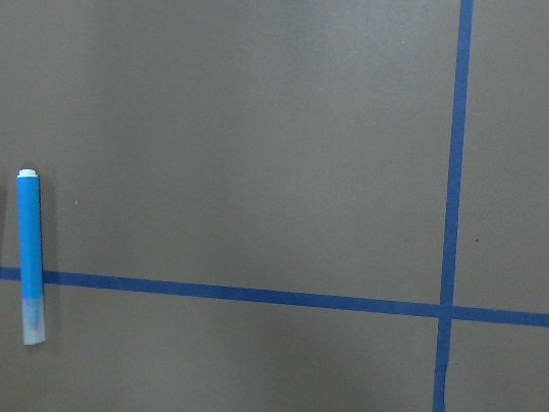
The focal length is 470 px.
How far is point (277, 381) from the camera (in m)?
0.36
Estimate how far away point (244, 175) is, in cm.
37.3
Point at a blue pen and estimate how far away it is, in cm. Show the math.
Location: (28, 177)
Endpoints: (27, 169), (34, 342)
Span in pixels = √((34 - 27)² + (342 - 169)²) = 173 px
True span ≈ 13.3 cm
Distance from the camera = focal length · true span / span in pixels = 470 · 13.3 / 173 = 36.1 cm
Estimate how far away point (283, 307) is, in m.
0.37
